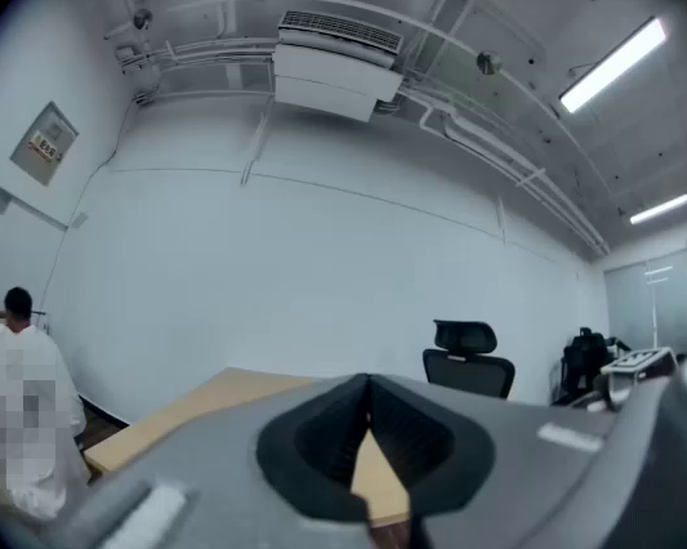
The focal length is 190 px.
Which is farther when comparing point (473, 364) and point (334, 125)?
point (334, 125)

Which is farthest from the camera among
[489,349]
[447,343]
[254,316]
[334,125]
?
[334,125]

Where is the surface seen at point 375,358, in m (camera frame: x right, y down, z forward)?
(0.222, 0.594, 1.281)

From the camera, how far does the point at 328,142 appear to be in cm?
167.9

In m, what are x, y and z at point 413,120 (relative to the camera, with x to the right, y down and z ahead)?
(0.819, -1.900, 1.942)

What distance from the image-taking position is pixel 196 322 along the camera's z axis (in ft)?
3.542

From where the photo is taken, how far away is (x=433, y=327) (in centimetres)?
143.7

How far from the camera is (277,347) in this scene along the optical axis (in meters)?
1.161

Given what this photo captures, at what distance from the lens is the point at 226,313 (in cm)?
114.1

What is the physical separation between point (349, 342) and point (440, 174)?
199.8cm

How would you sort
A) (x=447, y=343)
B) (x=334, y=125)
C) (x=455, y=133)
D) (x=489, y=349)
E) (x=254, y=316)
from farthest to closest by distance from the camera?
1. (x=334, y=125)
2. (x=455, y=133)
3. (x=254, y=316)
4. (x=447, y=343)
5. (x=489, y=349)

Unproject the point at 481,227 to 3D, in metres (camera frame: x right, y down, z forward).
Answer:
(1.533, -0.542, 1.855)

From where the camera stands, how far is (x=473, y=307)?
1.574 metres

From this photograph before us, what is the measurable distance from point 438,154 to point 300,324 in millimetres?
2402

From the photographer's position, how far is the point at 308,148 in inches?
63.58

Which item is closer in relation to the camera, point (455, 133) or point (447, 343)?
point (447, 343)

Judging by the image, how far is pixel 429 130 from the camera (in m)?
1.493

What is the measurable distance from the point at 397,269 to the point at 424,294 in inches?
12.04

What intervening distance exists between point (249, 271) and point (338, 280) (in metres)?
0.609

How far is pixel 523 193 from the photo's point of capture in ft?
7.621

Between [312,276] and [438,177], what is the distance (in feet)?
5.774

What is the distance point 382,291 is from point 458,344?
0.678 m

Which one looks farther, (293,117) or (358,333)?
(293,117)
